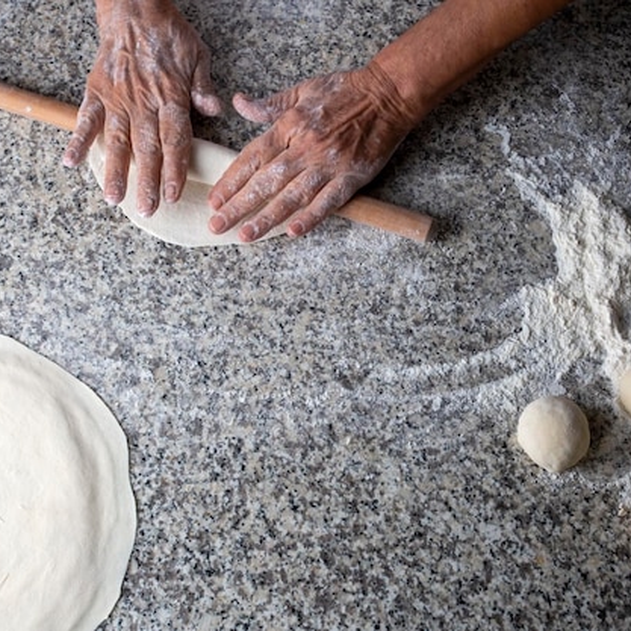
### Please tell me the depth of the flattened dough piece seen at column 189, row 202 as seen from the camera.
approx. 118.4 centimeters

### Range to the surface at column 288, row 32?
approx. 126.2 centimeters

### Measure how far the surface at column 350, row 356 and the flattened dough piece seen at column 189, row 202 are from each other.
approx. 20.1 centimeters

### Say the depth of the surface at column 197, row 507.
approx. 110.6 centimeters

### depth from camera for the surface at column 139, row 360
approx. 114.3 centimeters

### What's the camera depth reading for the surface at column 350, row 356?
approx. 114.1 centimeters

